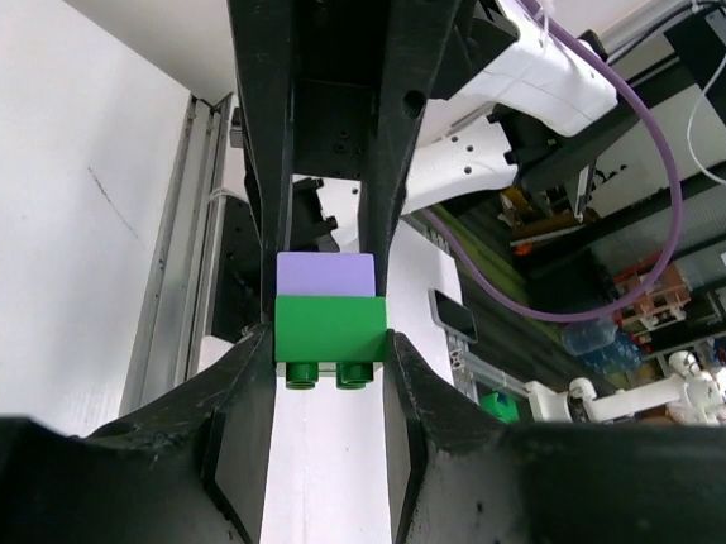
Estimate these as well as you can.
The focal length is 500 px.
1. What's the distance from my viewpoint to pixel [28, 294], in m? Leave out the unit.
0.40
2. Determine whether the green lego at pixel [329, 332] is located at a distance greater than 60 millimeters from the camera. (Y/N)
Y.
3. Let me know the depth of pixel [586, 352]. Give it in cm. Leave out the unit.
422
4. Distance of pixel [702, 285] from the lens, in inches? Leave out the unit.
169
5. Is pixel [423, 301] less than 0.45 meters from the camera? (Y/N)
N.
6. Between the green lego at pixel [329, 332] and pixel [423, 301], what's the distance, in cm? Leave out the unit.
78
